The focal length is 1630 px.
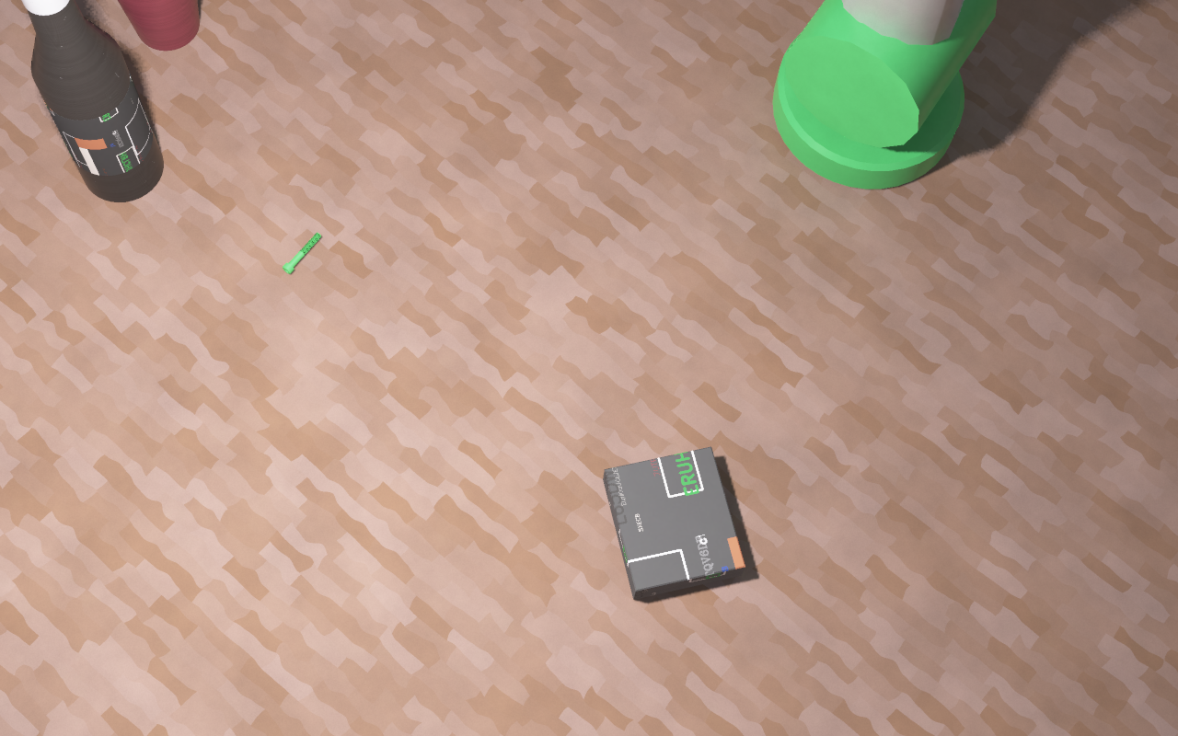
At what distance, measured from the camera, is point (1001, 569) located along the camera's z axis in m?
1.120

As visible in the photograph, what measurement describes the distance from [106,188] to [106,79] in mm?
127

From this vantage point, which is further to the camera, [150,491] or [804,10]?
[804,10]

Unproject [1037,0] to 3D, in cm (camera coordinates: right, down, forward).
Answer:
(35.9, -29.4, 130.5)

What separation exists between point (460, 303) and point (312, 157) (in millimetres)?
165

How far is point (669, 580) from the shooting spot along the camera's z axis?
1084 millimetres

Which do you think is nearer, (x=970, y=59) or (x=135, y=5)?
(x=135, y=5)

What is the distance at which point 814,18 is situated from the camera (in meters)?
1.136

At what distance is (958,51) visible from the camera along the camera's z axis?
1135 millimetres

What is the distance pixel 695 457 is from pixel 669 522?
0.164 ft

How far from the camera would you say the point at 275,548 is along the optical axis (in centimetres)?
110.6

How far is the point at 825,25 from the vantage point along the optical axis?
1.118 metres

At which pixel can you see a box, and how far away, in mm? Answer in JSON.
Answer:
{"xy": [673, 523], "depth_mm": 1099}

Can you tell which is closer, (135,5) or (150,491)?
(150,491)

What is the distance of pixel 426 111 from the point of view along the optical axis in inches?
48.93

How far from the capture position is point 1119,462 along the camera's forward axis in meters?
1.154

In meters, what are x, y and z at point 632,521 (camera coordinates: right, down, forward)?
(0.029, 0.103, 1.099)

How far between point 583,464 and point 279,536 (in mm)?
214
